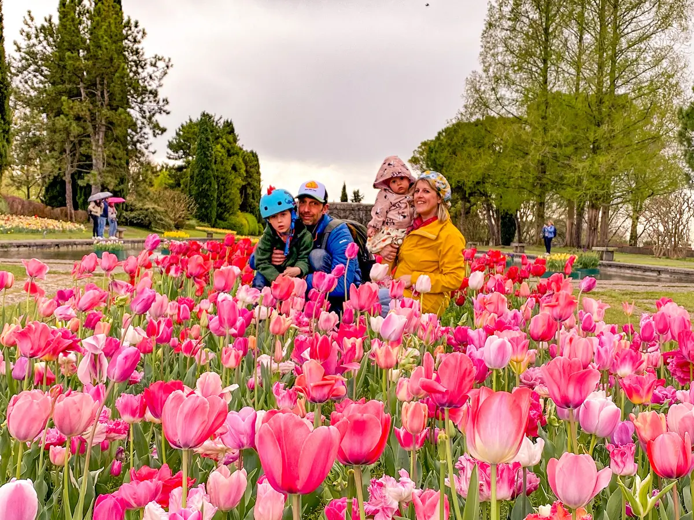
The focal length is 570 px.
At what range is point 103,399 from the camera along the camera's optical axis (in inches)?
40.8

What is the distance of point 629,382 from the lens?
1.37m

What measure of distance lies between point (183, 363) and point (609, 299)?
6.13m

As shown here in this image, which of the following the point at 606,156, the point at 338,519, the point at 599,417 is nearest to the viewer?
the point at 338,519

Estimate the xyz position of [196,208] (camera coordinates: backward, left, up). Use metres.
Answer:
(-35.06, 9.20, 3.17)

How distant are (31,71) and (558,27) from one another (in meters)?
25.2

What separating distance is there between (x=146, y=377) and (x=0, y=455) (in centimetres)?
70

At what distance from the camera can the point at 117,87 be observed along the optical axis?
28203mm

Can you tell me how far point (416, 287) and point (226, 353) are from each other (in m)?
1.26

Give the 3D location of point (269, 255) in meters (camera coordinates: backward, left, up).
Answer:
(-4.15, 0.56, 0.03)

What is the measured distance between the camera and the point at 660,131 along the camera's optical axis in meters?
21.9

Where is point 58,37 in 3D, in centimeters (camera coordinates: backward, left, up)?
(-2888, 1456, 1123)

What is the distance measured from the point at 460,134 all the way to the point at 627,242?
11.2 m

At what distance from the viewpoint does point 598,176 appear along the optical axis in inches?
876

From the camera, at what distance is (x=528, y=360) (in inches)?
64.0

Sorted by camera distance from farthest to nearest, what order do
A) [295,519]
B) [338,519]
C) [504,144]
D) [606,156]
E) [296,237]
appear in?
[504,144]
[606,156]
[296,237]
[338,519]
[295,519]

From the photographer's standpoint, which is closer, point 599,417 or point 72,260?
point 599,417

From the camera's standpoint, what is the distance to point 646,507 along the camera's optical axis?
807 mm

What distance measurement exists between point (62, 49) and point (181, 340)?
31.4 metres

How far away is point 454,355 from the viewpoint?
95 cm

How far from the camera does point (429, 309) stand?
13.1 feet

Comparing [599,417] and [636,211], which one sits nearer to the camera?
[599,417]
